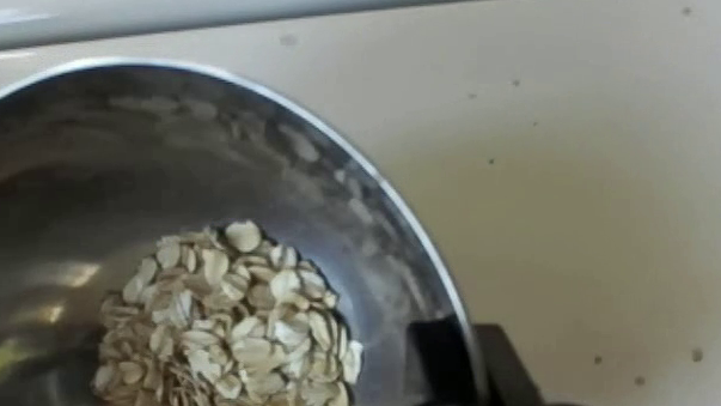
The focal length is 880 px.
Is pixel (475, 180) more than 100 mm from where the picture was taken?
Yes.

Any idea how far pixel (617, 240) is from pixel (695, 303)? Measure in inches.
Around 0.9 in.

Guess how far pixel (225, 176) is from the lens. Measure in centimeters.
Roughly 19.4 cm.

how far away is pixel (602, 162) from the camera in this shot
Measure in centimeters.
It's roughly 22.1 cm from the lens.

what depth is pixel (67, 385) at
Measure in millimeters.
It's roughly 203 mm from the lens.

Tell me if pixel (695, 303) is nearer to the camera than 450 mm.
Yes.

